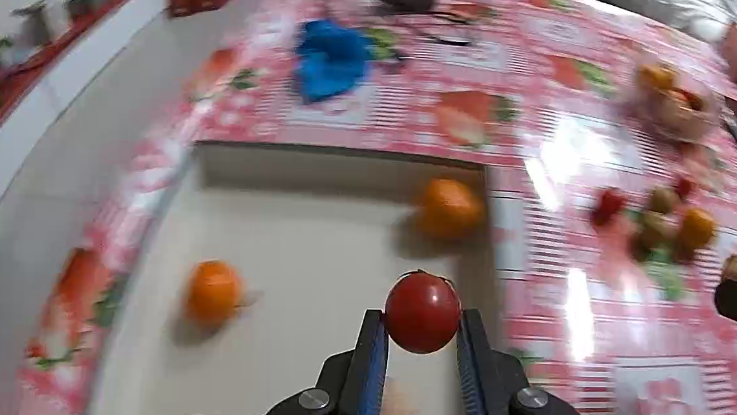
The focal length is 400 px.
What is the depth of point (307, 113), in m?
0.321
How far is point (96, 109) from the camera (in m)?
1.105
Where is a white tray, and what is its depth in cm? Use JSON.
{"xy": [275, 364], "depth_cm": 19.0}
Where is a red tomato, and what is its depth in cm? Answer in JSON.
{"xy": [422, 320], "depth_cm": 10.8}
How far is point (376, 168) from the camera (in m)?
0.254
